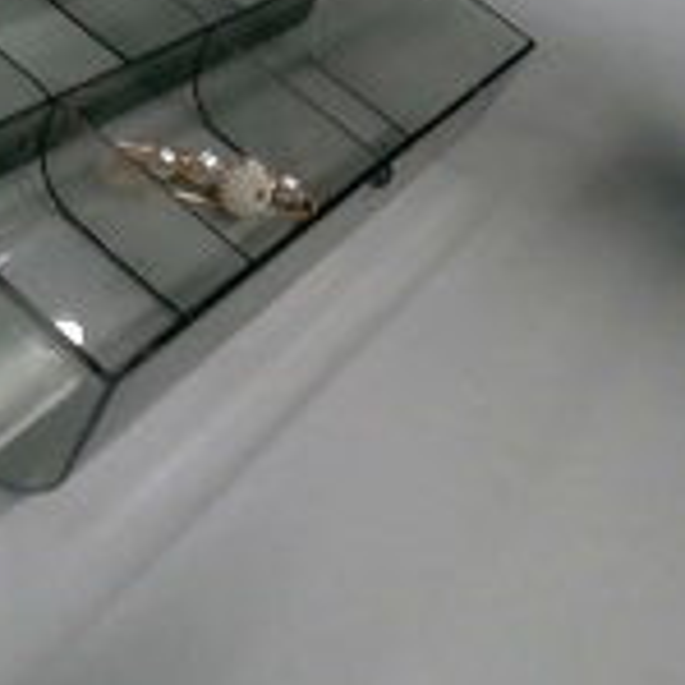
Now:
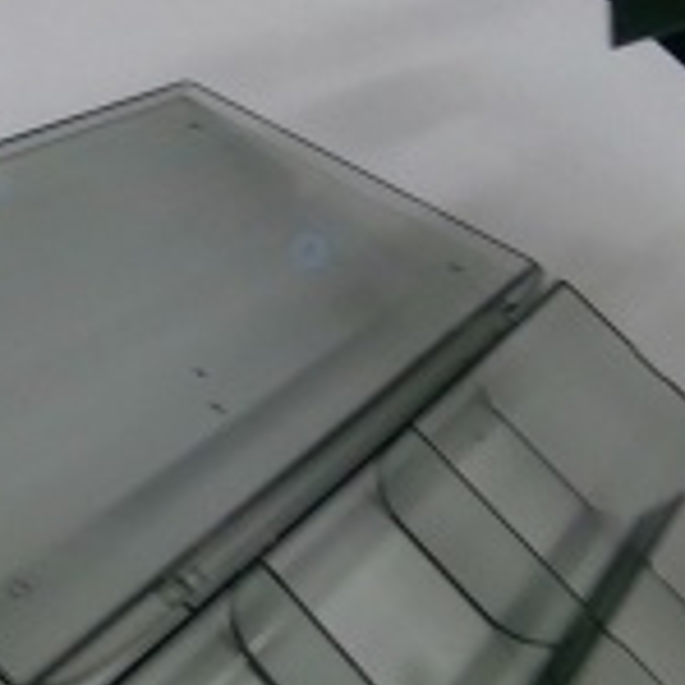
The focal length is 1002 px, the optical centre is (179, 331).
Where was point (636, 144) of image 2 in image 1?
out of view
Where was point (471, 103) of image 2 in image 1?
out of view
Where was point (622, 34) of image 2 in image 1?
out of view
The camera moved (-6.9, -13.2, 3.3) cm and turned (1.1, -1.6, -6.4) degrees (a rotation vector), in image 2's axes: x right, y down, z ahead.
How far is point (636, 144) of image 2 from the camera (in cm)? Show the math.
In image 1: out of view, so can't triangulate
Depth by eye ≈ 42.6 cm
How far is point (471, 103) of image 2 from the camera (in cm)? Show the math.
In image 1: out of view, so can't triangulate
Depth by eye ≈ 39.0 cm
